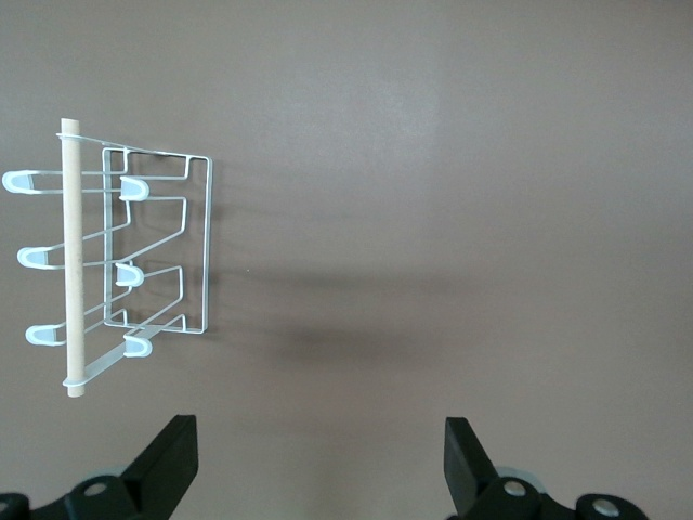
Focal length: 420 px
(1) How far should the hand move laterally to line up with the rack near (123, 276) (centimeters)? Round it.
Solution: Estimate: 20 centimeters left.
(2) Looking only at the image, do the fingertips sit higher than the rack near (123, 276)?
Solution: No.
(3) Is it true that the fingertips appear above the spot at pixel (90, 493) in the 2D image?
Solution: Yes.
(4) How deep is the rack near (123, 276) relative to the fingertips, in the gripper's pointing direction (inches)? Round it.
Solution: The rack near (123, 276): 9 inches.
